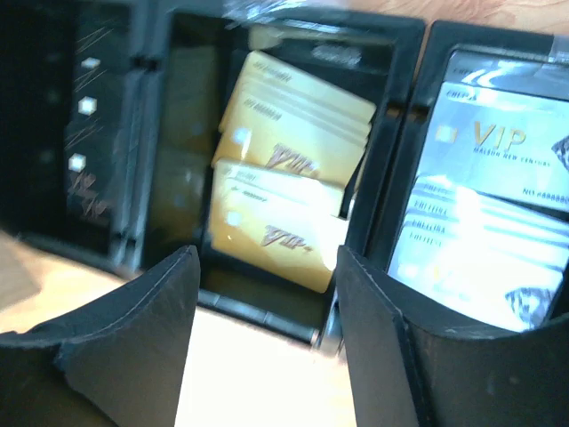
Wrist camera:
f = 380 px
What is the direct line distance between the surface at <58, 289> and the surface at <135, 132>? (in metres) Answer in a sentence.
The real-world distance between the surface at <58, 289> and the surface at <135, 132> is approximately 0.210 m.
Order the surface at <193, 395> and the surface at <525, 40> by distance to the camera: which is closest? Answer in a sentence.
Looking at the surface at <193, 395> and the surface at <525, 40>, what sits nearer the lens is the surface at <525, 40>.
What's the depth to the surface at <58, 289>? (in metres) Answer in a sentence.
The distance between the lens and the surface at <58, 289> is 0.321 m.
